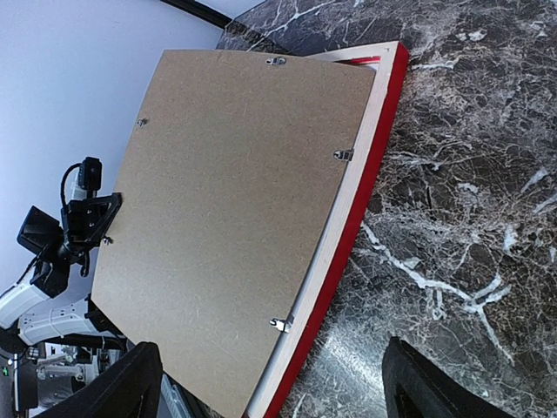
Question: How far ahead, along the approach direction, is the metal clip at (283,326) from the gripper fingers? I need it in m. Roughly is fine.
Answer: about 0.13 meters

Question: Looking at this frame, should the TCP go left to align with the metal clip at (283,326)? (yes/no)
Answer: no

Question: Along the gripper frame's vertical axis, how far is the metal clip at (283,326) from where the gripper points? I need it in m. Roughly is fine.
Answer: 0.13 meters down

